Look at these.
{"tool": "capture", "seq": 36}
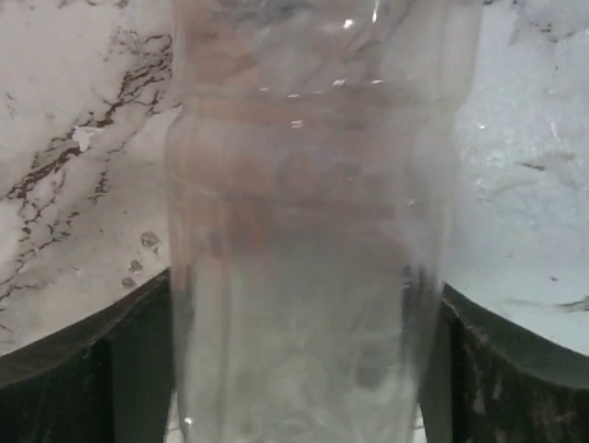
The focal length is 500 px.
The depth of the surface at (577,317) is 156 mm.
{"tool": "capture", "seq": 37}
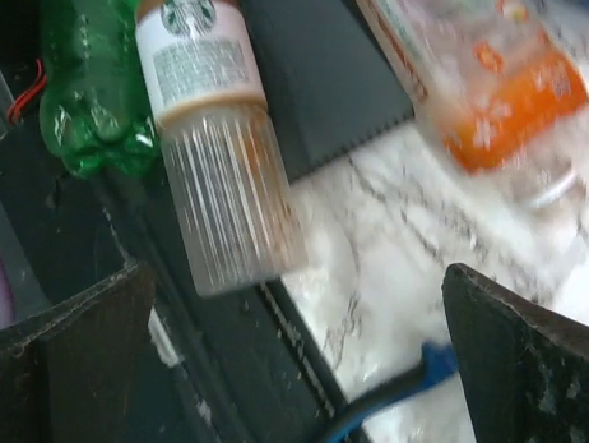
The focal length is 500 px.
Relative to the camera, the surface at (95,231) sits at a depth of 310 mm.
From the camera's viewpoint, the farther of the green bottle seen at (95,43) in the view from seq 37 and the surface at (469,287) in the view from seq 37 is the green bottle seen at (95,43) in the view from seq 37.
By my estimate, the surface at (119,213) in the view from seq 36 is 162 mm from the camera.
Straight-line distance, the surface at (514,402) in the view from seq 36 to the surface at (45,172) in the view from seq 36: 148 mm.
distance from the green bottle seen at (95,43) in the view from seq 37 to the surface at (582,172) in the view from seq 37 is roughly 251 mm
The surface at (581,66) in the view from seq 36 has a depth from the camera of 128 mm.
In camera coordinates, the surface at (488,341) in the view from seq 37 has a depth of 108 mm.
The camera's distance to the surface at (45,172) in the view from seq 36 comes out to 159 mm.
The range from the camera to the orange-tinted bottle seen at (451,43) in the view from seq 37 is 212 mm.
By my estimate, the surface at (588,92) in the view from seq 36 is 130 mm from the camera.
